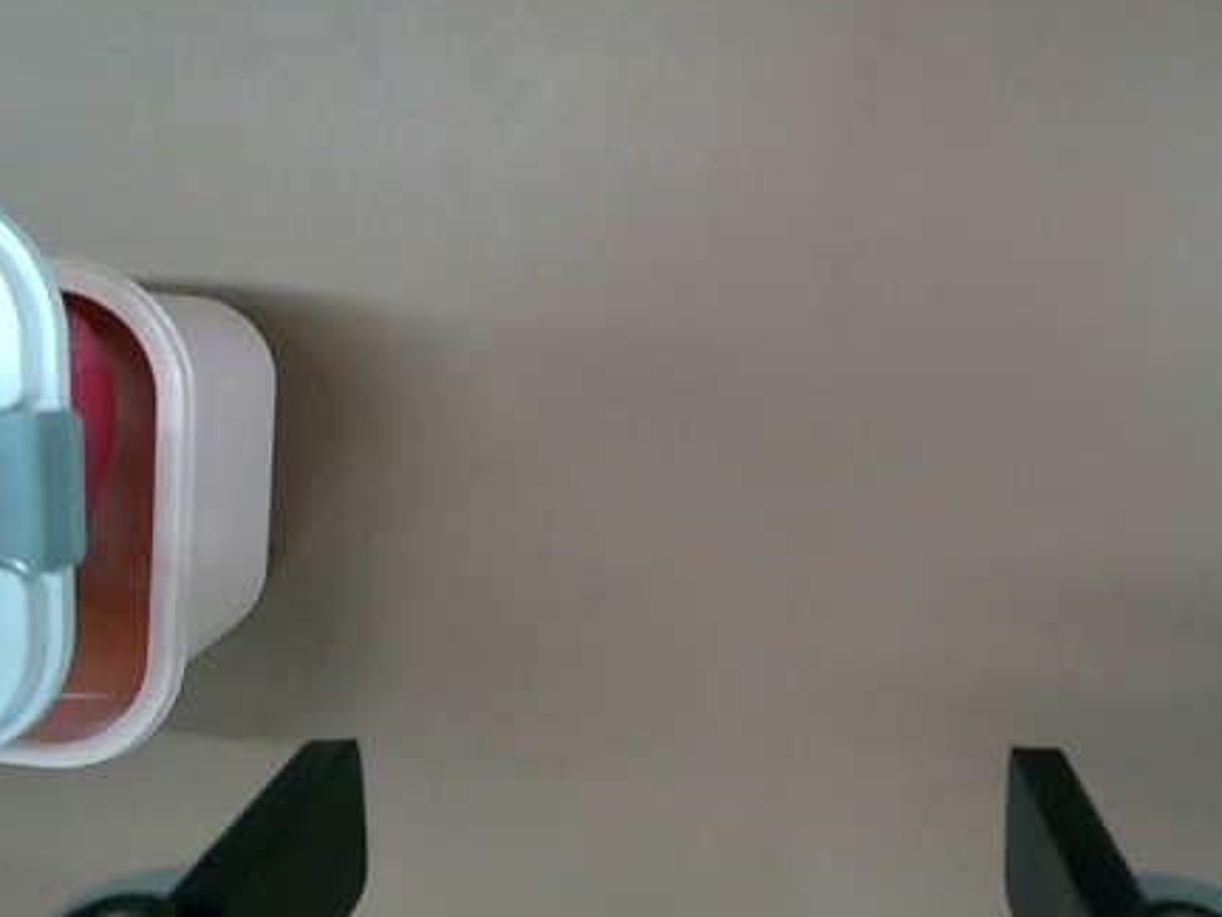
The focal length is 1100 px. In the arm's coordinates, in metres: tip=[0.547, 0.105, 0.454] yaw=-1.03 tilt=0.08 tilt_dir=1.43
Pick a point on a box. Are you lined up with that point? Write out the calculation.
Box: pixel (185, 516)
Going straight down, the gripper lands at: (793, 430)
Error right in the picture ≈ -0.271 m
Error up in the picture ≈ -0.023 m
Picture right, in the arm's axes = (cos(yaw), sin(yaw)) = (cos(-1.03), sin(-1.03)) = (0.515, -0.857)
Picture up, in the arm's axes = (-sin(yaw), cos(yaw)) = (0.857, 0.515)
Move = error right × picture right + error up × picture up = -0.271 × (0.515, -0.857) + (-0.023) × (0.857, 0.515) = (-0.159, 0.220) m
New position = tip + move = (0.547, 0.105) + (-0.159, 0.220) = (0.388, 0.325) m
Distance to move = √((-0.159)² + 0.220²) = 0.271 m
Lined up (within 0.02 m)? 0.271 ≥ 0.02, so no
